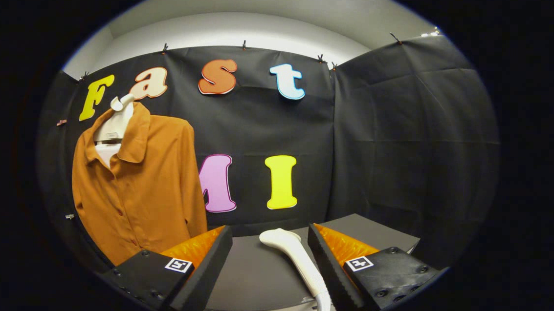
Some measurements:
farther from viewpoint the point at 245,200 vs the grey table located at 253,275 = the point at 245,200
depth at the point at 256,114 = 78.6 centimetres
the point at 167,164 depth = 27.1 centimetres
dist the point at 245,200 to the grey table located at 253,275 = 52.3 centimetres
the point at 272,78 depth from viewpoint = 81.4 centimetres
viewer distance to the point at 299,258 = 25.0 centimetres
